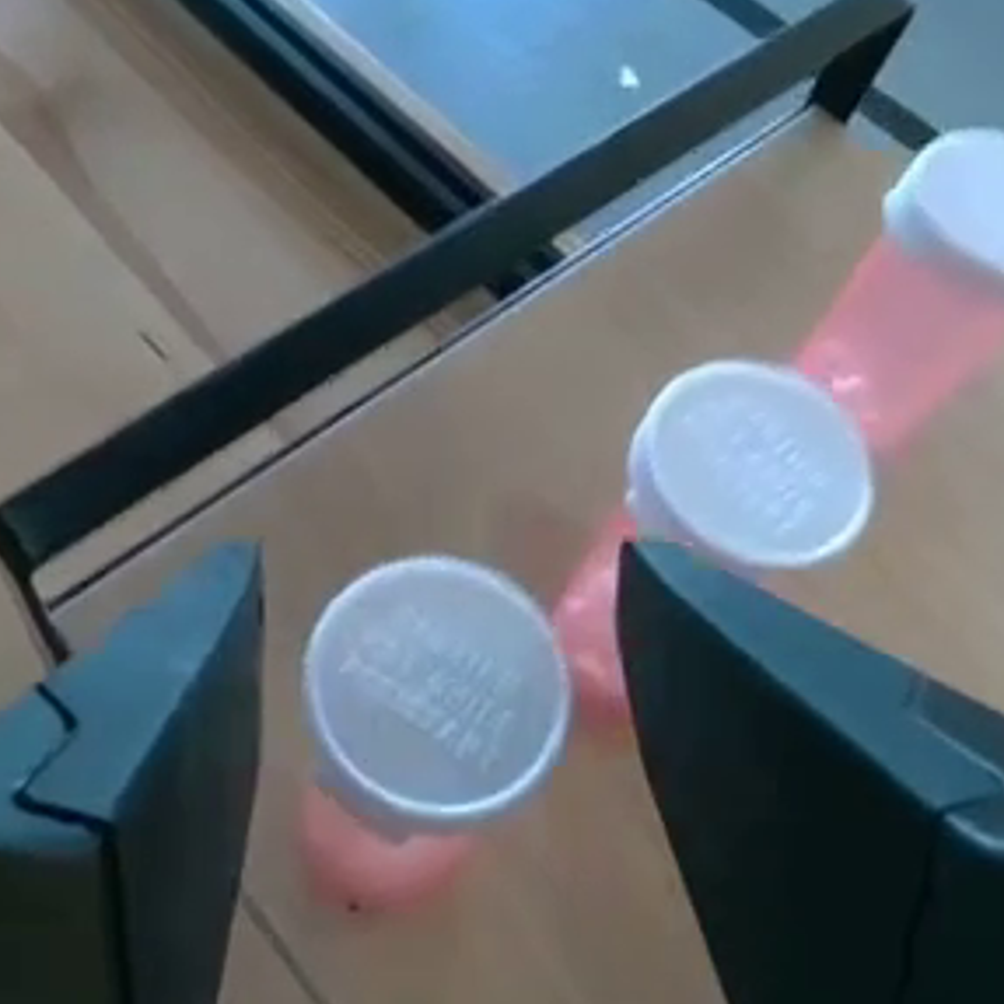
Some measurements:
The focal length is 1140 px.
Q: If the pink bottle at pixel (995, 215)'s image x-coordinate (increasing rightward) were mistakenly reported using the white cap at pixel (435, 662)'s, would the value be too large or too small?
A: too small
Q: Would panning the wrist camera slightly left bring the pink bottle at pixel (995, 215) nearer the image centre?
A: no
